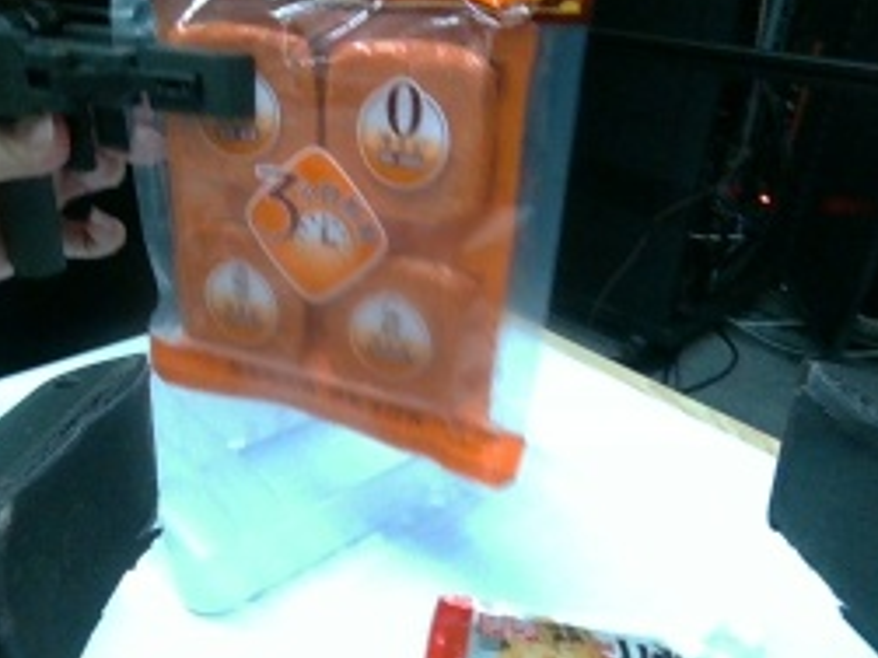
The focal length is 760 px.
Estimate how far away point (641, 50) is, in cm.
121.5
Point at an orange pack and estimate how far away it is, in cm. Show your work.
Location: (348, 264)
Edge pixels: (169, 215), (557, 215)
Span in pixels = 557 - 169 = 388 px
Actual span ≈ 15.7 cm
Depth = focal length · actual span / span in pixels = 760 · 15.7 / 388 = 30.8 cm
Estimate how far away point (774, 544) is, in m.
0.462
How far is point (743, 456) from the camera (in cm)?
53.7
